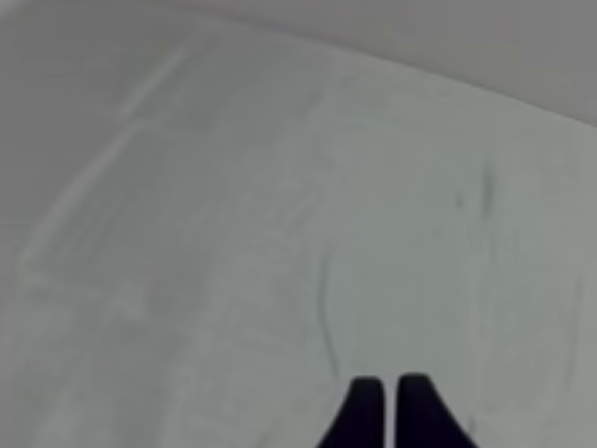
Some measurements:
So which is further, point (497,61) or point (0,221)?
Answer: point (497,61)
Roughly how far is point (89,379) from point (100,425) in the actual scene?
Answer: about 2.9 centimetres
the depth at point (577,277)?
Answer: about 44.4 centimetres
Tell me if point (100,425) is nearer to the camera than 40 centimetres.
Answer: yep
